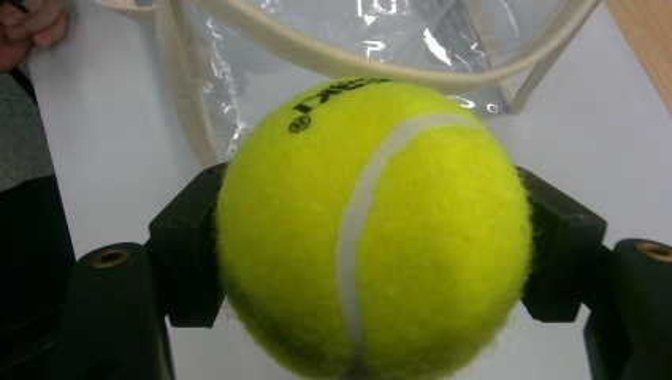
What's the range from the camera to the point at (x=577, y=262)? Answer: Approx. 2.9 inches
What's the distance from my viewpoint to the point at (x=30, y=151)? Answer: Approx. 45.7 inches
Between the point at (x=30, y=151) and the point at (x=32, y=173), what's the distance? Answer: Approx. 3.2 inches
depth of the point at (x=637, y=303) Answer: Approx. 2.3 inches
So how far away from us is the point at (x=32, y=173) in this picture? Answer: Approx. 45.0 inches
